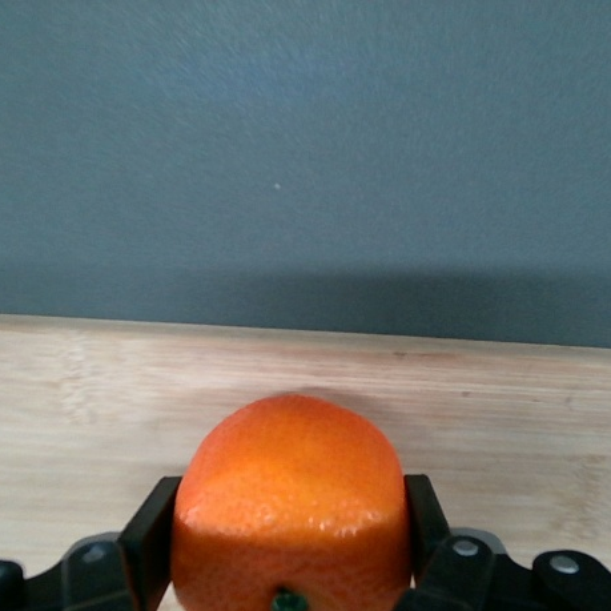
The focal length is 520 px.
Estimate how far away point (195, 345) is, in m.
0.174
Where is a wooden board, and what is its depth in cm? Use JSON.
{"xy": [41, 425], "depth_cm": 18.3}
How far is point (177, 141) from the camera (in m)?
0.167
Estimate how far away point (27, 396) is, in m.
0.180
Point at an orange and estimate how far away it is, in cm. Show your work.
Pixel: (290, 539)
Edges: (175, 517), (406, 517)
Span in pixels = 406 - 175 = 231 px
Real span ≈ 6.0 cm
Depth = focal length × real span / span in pixels = 520 × 6.0 / 231 = 13.5 cm
